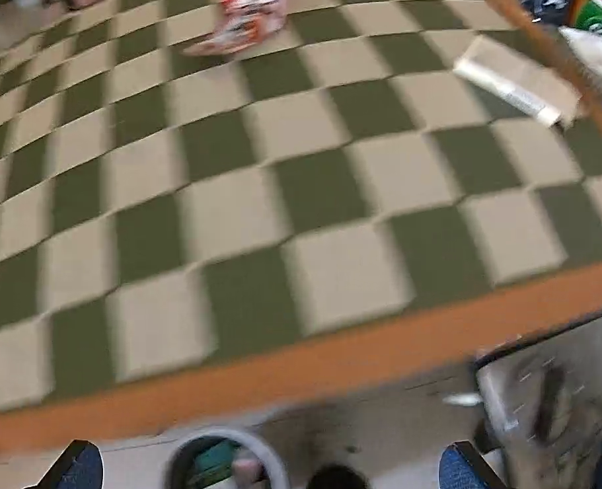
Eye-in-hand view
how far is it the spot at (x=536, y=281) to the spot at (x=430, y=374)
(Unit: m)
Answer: ~0.728 meters
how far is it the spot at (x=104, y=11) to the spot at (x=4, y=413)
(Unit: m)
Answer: ~0.617 meters
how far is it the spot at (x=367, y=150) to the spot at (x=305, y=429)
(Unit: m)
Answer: ~0.764 meters
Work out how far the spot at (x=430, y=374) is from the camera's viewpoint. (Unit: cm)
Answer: I'd estimate 94.7 centimeters.
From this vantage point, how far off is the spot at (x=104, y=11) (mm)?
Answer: About 546 millimeters from the camera.
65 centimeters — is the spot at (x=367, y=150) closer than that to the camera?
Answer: yes
